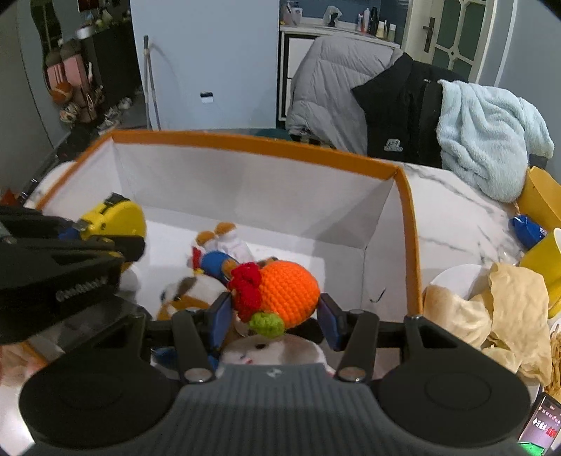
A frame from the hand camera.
Say which is more distant from the camera: the surface at 349,130 or the surface at 413,139.
the surface at 349,130

Is it more than 30 centimeters from the camera to the orange crocheted ball? Return a boolean.
false

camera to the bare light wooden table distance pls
I'd need a view that shows the bare light wooden table, and this one doesn't.

Compare the surface at 169,281 with the surface at 354,342: which one is closer to the camera?
the surface at 354,342

